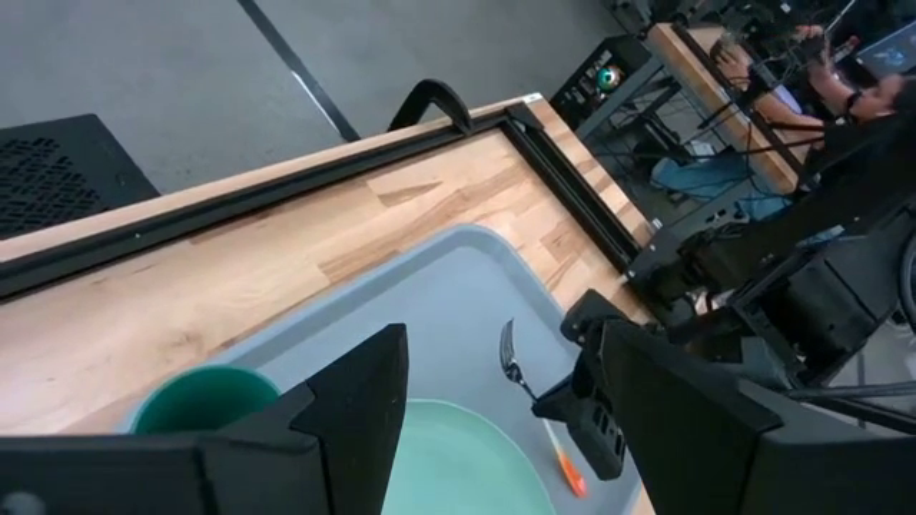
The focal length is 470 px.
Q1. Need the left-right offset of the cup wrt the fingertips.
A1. Left by 15.8 cm

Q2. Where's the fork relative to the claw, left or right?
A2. Right

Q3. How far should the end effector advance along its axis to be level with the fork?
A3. ~36.6 cm

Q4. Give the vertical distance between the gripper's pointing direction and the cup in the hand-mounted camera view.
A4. Down by 11.3 cm

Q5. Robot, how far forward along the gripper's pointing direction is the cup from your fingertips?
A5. ~13.7 cm

